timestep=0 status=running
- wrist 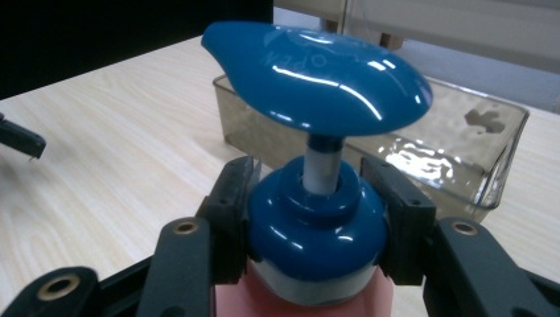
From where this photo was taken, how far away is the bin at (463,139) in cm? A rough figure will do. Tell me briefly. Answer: The bin at (463,139) sits 31cm from the camera.
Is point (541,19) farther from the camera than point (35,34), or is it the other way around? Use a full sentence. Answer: From the camera's viewpoint, the farther of point (541,19) and point (35,34) is point (541,19).
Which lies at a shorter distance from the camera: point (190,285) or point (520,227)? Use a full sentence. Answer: Comparing point (190,285) with point (520,227), the nearer to the camera is point (190,285).
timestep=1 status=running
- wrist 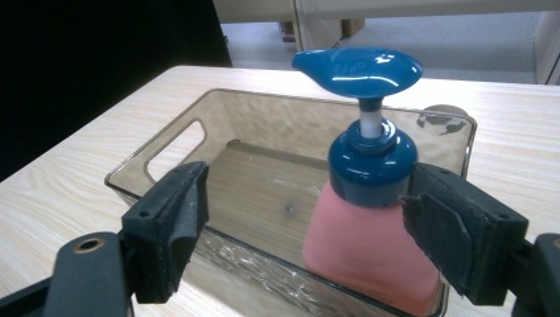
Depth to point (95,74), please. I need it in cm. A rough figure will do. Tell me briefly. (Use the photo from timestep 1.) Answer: The camera depth at point (95,74) is 102cm.
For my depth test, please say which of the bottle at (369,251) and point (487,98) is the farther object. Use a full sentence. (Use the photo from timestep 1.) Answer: Between point (487,98) and the bottle at (369,251), the one that lies farther from the camera is point (487,98).
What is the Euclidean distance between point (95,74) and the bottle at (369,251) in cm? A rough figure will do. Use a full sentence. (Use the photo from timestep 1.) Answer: The vector from point (95,74) to the bottle at (369,251) has a length of 118cm.
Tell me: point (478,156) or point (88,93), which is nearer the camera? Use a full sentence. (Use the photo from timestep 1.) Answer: From the camera's viewpoint, the closer of point (478,156) and point (88,93) is point (478,156).
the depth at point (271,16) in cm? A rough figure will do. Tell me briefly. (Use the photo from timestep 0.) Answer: Point (271,16) sits 146cm from the camera.
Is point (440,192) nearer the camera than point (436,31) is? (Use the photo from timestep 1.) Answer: Yes.
